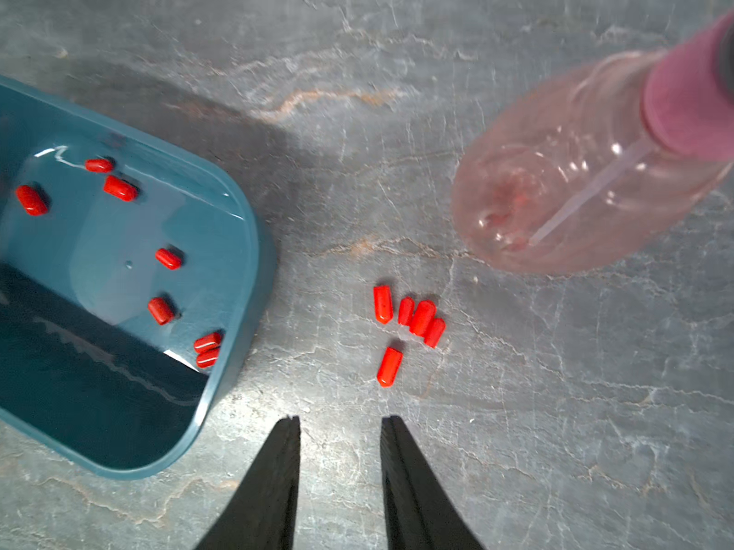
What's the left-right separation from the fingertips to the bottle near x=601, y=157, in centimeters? 8.4cm to the right, roughly.
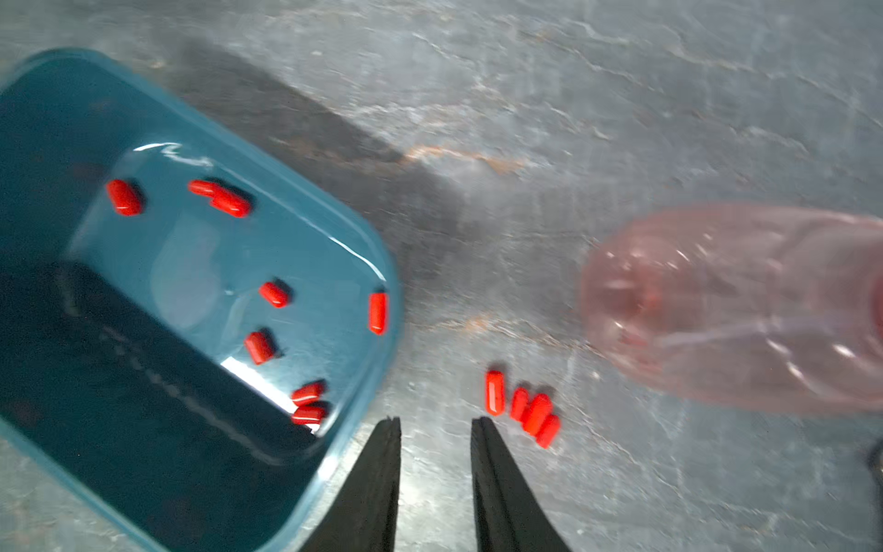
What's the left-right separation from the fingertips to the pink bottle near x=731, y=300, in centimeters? 17.8cm to the right, roughly.
